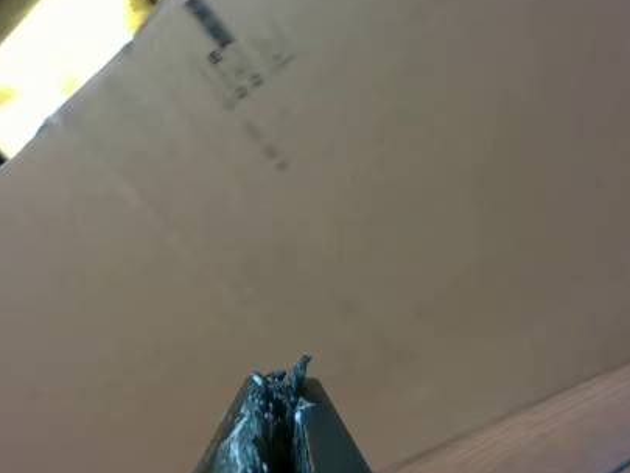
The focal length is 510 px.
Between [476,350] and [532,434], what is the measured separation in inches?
5.67

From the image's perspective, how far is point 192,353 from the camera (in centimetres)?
79.2

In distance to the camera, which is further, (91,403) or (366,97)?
(91,403)

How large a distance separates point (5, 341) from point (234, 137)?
0.54 metres

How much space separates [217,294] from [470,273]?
1.179 ft

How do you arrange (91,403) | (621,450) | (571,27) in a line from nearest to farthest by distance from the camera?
(571,27) → (621,450) → (91,403)

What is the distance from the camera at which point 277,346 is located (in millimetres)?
773

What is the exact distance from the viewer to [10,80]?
8.640 feet

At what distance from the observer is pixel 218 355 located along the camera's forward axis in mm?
790

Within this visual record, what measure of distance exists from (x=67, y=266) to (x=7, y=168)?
16.4 centimetres

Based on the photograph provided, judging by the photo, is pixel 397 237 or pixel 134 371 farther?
pixel 134 371

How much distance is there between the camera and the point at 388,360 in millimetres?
769

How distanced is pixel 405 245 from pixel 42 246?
52.7cm

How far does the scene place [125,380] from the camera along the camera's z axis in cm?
82.7

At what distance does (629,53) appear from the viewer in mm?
564

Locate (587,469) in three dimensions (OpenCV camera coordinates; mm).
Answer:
(346, 296, 665)

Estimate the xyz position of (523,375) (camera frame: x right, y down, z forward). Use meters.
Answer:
(0.305, 0.204, 0.761)

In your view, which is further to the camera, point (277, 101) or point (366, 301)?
point (366, 301)

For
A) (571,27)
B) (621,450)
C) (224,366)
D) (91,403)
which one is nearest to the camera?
(571,27)

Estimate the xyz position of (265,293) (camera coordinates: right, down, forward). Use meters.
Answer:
(-0.073, 0.082, 0.734)

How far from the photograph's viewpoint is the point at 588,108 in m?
0.59

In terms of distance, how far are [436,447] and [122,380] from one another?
1.717 ft

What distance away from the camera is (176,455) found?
2.918 feet
